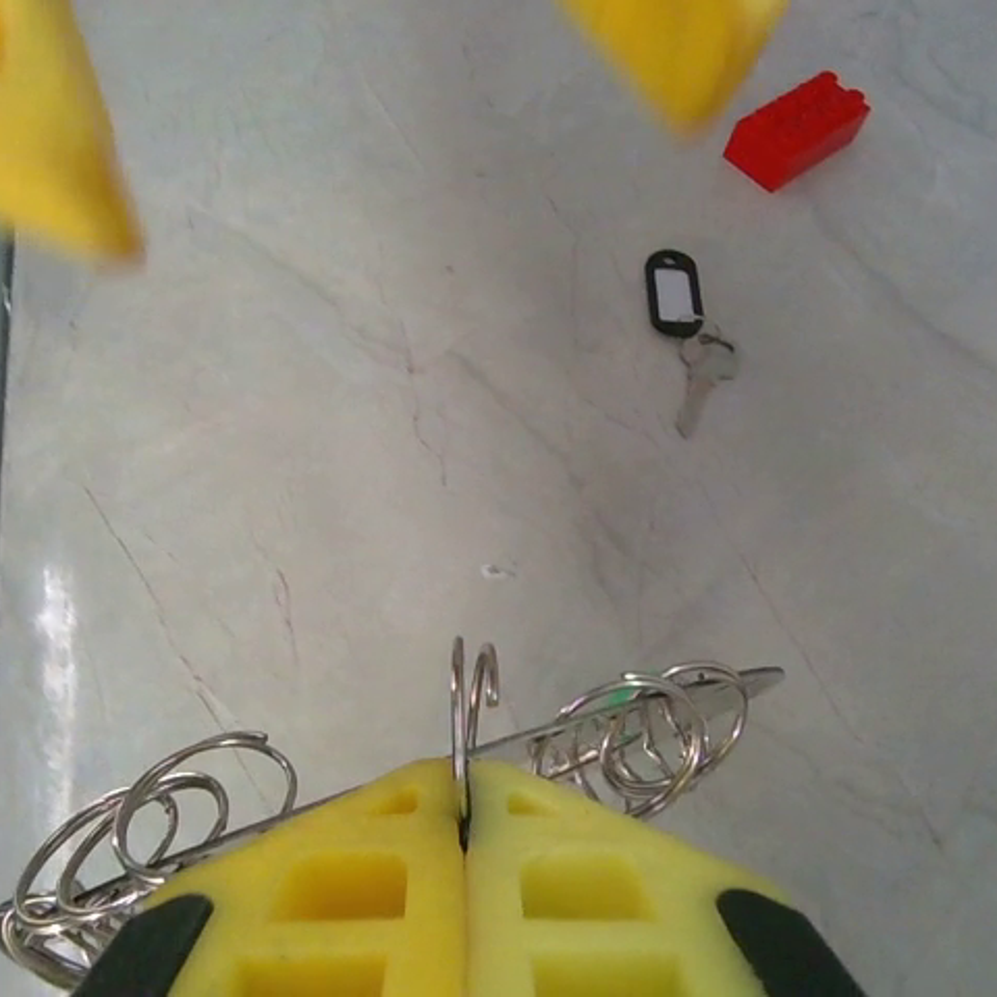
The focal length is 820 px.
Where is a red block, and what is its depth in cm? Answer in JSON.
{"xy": [796, 129], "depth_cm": 37.0}
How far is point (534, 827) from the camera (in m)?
0.074
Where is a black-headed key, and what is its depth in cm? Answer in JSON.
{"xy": [686, 312], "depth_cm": 33.6}
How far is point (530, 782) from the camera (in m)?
0.084
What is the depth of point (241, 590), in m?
0.272
